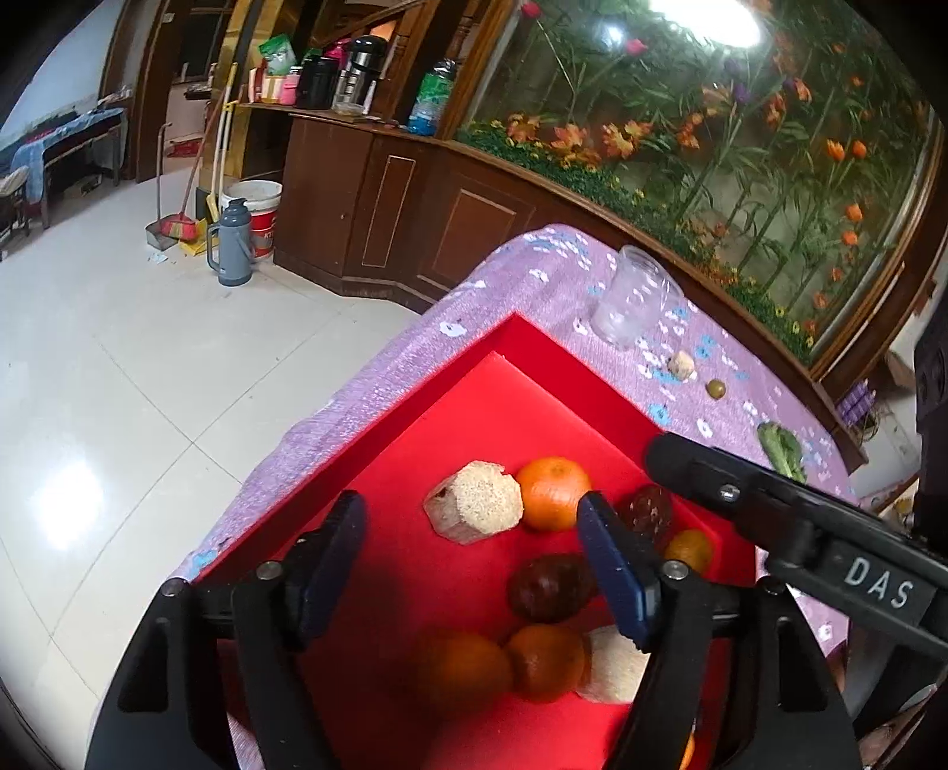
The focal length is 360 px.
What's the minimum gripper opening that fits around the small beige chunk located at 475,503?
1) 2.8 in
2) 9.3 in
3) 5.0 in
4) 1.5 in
4) 1.5 in

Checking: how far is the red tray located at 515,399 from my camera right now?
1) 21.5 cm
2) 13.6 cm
1) 21.5 cm

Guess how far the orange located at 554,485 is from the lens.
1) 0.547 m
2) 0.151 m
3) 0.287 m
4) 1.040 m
2) 0.151 m

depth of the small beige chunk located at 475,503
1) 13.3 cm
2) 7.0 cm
1) 13.3 cm

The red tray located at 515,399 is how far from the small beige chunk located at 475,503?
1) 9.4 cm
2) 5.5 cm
1) 9.4 cm

